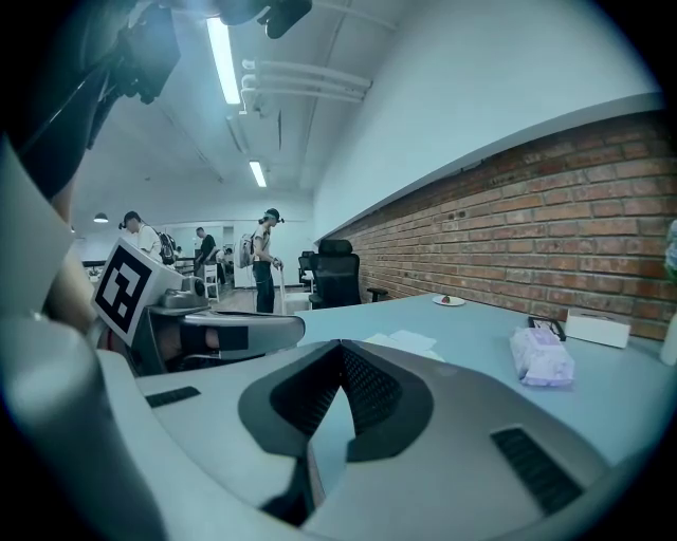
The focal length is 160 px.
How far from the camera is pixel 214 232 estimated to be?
3.927 metres

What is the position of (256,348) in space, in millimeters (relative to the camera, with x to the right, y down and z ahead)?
(-69, 67, 113)

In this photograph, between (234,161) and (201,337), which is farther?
(234,161)

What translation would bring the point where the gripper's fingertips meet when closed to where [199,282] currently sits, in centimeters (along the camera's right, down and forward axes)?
(-14.5, -3.5, 3.2)

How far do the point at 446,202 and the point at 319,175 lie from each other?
11.493 feet

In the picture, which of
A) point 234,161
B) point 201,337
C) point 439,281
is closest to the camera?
point 201,337

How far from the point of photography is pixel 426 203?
91.6 cm

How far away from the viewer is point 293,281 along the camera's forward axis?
4.657 meters

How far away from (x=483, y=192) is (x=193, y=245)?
605.0 cm

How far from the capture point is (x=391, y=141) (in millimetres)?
977

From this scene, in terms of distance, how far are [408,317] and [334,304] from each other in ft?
3.429

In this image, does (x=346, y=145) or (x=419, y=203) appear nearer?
(x=419, y=203)

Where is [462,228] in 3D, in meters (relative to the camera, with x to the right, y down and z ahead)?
(0.627, -0.194, 0.699)

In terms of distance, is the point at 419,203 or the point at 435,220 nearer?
the point at 435,220

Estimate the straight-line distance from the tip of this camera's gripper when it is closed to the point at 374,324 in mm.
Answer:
449

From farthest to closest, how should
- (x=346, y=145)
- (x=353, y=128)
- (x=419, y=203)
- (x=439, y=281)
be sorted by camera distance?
(x=346, y=145) → (x=353, y=128) → (x=419, y=203) → (x=439, y=281)

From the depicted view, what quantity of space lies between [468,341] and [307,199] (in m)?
5.097

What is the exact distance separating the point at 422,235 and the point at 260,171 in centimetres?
359.7

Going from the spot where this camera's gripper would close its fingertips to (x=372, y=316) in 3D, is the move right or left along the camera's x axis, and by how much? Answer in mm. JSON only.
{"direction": "right", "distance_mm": 128}

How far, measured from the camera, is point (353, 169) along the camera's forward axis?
1.671 metres

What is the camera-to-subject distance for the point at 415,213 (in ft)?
3.368

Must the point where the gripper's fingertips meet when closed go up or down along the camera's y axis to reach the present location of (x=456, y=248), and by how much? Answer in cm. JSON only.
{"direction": "up", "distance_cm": 14.6}

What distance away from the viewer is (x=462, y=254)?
0.711 m

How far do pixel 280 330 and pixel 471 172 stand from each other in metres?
0.992

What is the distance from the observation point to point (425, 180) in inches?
31.72

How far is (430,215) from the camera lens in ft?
2.962

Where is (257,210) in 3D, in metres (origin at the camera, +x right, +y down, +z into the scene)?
(-2.463, -1.635, 4.264)
